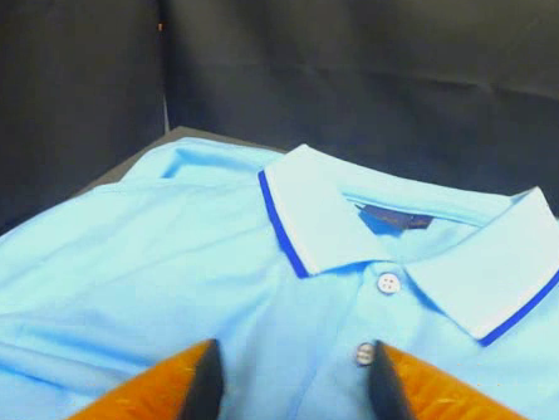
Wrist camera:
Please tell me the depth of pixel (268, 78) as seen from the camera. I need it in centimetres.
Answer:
67 centimetres
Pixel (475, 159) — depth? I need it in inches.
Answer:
27 inches
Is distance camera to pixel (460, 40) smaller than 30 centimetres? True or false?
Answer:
false
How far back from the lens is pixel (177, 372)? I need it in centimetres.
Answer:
12 centimetres
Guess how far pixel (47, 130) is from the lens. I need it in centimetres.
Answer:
58 centimetres
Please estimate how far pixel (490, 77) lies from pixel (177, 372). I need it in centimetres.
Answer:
68 centimetres
